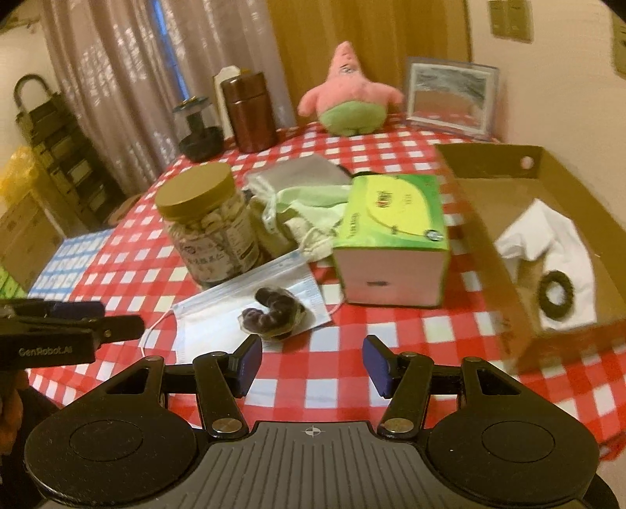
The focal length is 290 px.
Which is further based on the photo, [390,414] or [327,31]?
[327,31]

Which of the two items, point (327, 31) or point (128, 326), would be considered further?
point (327, 31)

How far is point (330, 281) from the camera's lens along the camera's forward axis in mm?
327

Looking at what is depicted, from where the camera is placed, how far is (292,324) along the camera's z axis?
0.883ft

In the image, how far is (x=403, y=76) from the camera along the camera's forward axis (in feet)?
2.037

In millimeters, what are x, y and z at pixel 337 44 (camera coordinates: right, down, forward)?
(66, -570, 577)

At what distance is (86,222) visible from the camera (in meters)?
1.734

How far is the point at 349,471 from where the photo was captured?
1.83 inches

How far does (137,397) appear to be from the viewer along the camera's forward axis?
64mm

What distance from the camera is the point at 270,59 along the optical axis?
128.0 cm

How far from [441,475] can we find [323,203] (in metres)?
0.325

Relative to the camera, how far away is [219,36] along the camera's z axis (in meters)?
1.164

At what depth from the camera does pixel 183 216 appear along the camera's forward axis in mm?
270

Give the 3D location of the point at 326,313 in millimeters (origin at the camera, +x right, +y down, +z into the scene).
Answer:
(15, 43, 294)

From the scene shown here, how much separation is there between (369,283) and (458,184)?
16.8 cm

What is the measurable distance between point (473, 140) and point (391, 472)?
661 mm

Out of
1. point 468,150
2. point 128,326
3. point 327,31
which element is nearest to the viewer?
point 128,326

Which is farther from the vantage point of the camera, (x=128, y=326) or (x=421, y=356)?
(x=128, y=326)

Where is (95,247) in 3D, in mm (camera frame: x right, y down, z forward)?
(-1018, -108, 1104)

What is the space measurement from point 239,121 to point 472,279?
0.608 m

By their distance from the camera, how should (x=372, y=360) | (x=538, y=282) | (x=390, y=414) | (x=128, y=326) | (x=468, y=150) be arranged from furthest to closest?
(x=468, y=150) → (x=538, y=282) → (x=128, y=326) → (x=372, y=360) → (x=390, y=414)

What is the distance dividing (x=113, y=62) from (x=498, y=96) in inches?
82.50

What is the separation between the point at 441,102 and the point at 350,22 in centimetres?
30.8
